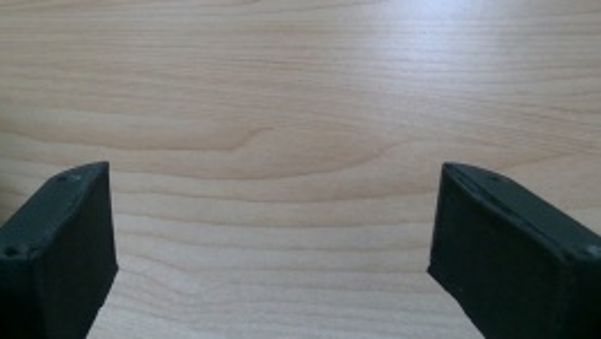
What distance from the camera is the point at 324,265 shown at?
166 mm

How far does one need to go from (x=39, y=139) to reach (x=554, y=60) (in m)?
0.222

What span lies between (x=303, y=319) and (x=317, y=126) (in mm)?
80

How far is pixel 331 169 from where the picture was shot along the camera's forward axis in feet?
0.622

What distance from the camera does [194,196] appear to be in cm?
18.3

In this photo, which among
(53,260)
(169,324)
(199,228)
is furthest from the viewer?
(199,228)

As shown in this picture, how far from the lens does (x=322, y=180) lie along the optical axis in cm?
18.6

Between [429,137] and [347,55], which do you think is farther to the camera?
[347,55]

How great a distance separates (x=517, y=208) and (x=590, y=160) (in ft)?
0.403

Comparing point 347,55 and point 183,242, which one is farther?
point 347,55

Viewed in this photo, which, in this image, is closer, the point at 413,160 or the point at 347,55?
the point at 413,160

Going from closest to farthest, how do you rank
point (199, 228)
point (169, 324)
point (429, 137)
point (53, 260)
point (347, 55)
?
point (53, 260), point (169, 324), point (199, 228), point (429, 137), point (347, 55)

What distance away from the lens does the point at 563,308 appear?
0.242 feet

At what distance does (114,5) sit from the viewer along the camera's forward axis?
0.262m

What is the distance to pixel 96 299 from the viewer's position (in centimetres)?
8.6

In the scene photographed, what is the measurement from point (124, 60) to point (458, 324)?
7.27 inches

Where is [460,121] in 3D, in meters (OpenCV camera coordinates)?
(0.061, -0.019, 0.202)

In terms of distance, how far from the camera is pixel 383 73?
22.0cm

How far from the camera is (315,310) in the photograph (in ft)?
0.514

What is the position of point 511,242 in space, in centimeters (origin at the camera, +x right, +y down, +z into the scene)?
(3.3, 1.1, 8.3)

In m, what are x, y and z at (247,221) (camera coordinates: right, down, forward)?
(-0.020, 0.019, 0.176)

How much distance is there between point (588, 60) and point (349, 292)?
0.474 feet

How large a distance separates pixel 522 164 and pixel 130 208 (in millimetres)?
144
